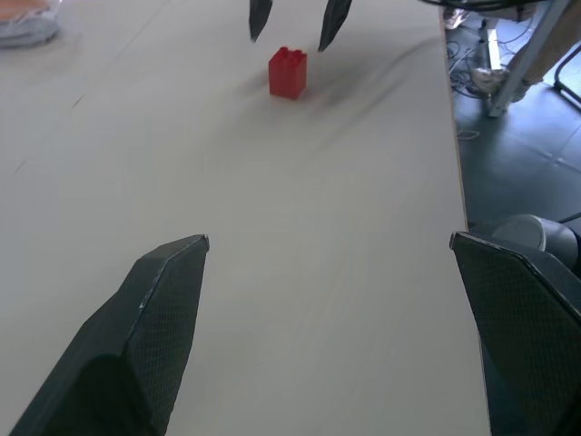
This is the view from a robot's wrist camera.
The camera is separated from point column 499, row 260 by 7.7 cm.
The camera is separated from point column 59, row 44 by 43.5 cm.
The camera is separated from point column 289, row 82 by 34.3 cm.
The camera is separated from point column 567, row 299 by 6.2 cm.
